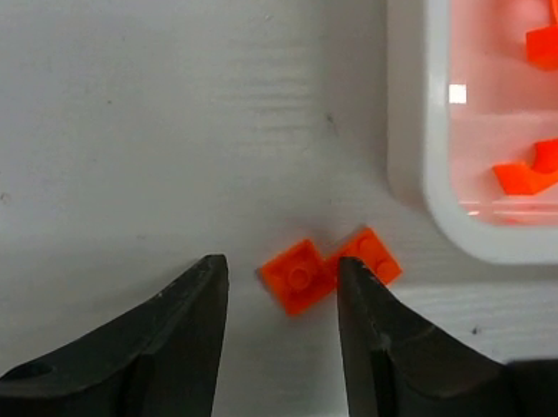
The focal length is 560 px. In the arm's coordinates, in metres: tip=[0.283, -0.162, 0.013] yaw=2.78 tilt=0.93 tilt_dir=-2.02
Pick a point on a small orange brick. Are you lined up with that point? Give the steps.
Small orange brick: pixel (297, 277)
Where the gripper would land, going straight down: (289, 267)
Gap right in the image ≈ 0.002 m
Gap up in the image ≈ -0.003 m
Image right, in the arm's axes = (cos(yaw), sin(yaw)) = (cos(2.78), sin(2.78)) = (-0.935, 0.354)
Image up, in the arm's axes = (-sin(yaw), cos(yaw)) = (-0.354, -0.935)
Move = gap right × image right + gap up × image up = 0.002 × (-0.935, 0.354) + (-0.003) × (-0.354, -0.935) = (-0.001, 0.004) m
Target = tip + move = (0.283, -0.162) + (-0.001, 0.004) = (0.282, -0.158) m
Distance to move = √((-0.001)² + 0.004²) = 0.004 m
Lined up (within 0.02 m)? 0.004 < 0.02, so yes
